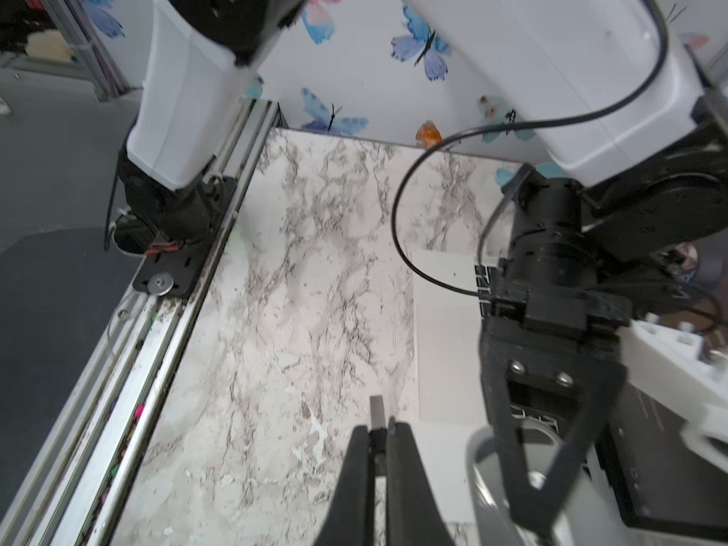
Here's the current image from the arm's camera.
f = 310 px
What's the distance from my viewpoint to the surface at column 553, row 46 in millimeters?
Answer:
117
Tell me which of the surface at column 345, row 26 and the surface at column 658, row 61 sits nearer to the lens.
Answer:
surface at column 658, row 61
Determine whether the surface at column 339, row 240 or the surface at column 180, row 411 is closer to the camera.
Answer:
surface at column 180, row 411
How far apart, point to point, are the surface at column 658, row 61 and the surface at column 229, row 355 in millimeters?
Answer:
414
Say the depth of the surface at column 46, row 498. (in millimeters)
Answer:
299
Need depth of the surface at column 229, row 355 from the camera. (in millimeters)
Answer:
374
